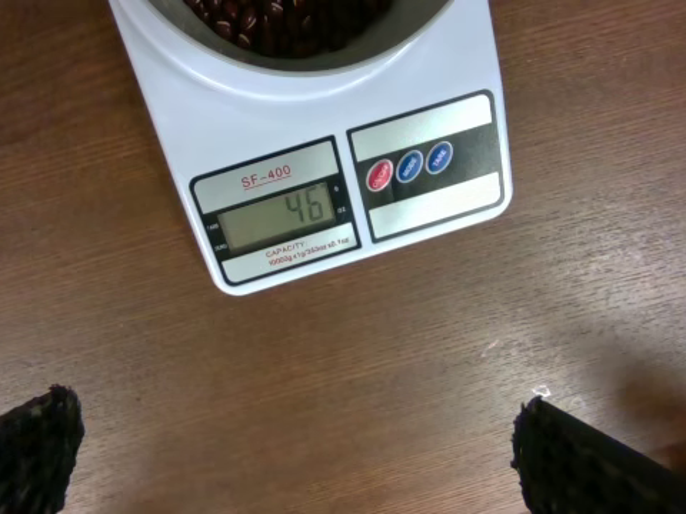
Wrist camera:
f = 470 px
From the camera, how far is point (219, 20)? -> ~16.5 cm.
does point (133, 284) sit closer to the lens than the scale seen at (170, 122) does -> No.
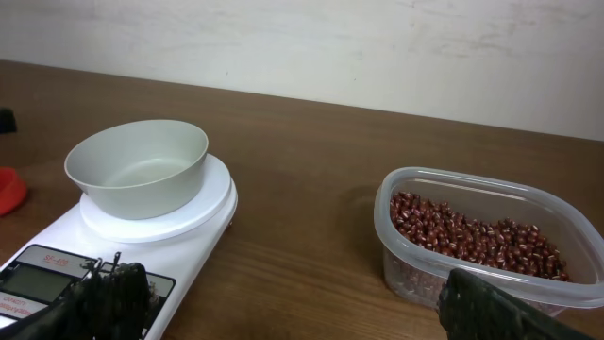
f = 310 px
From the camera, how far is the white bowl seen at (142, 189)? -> ~24.1 cm.
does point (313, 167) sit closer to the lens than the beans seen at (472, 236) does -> No.
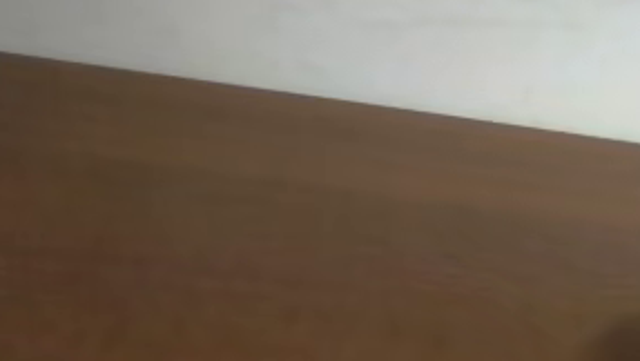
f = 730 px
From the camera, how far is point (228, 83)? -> ~61.6 cm.
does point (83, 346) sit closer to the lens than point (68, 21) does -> Yes.
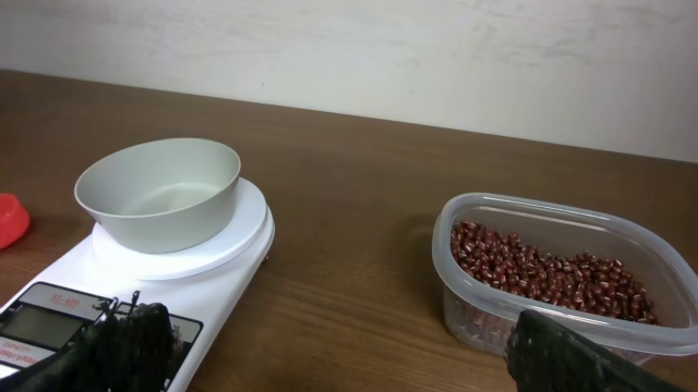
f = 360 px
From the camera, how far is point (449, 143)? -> ~54.7 cm.
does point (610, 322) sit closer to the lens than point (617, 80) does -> Yes.
